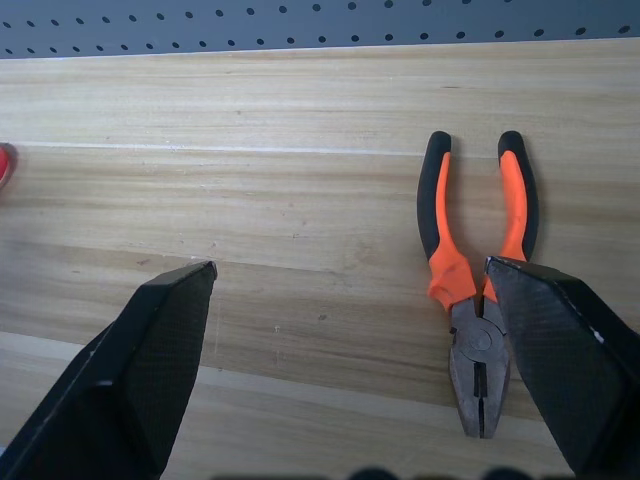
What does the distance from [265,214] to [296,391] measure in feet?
0.33

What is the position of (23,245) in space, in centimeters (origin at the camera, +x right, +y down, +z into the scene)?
(-18.7, 0.4, 25.0)

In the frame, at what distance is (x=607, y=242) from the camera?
190 mm

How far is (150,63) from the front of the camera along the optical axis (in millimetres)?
315

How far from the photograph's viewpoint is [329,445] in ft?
0.57

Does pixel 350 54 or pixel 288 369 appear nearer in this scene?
pixel 288 369

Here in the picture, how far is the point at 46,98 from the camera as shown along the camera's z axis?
317 mm

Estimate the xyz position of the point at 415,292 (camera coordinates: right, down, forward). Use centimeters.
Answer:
(5.0, 2.6, 19.7)

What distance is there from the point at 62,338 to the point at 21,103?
0.22 metres

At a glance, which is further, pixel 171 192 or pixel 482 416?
pixel 171 192

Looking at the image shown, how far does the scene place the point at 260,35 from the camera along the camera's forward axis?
0.29 m

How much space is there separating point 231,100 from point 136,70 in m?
0.10

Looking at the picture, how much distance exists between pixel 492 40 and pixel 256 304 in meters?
0.23

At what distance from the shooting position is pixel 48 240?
24.9 cm

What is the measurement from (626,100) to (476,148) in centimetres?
9.2

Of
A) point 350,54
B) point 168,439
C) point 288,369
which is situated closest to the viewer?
point 168,439

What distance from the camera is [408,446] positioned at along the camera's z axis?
0.17m

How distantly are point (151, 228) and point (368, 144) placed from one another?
14.2cm

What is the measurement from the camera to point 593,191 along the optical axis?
20.3 cm

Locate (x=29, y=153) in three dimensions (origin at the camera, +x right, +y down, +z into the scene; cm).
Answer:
(-21.2, -6.4, 29.0)

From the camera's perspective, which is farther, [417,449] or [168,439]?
[417,449]

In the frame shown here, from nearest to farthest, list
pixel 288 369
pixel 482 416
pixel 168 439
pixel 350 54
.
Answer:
pixel 168 439 → pixel 482 416 → pixel 288 369 → pixel 350 54

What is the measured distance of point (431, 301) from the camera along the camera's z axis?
193 mm
